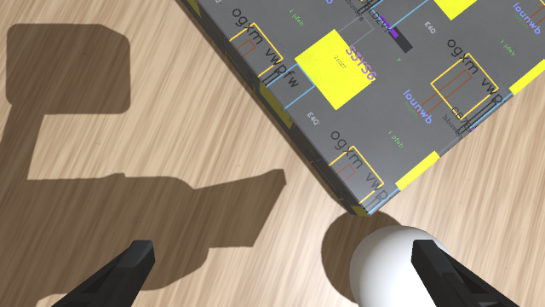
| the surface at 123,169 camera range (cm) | 22 |
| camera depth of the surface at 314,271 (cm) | 22 |
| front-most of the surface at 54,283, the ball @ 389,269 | ball @ 389,269 |
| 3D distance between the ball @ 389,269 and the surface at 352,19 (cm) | 14 |
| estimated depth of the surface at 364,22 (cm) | 20 |
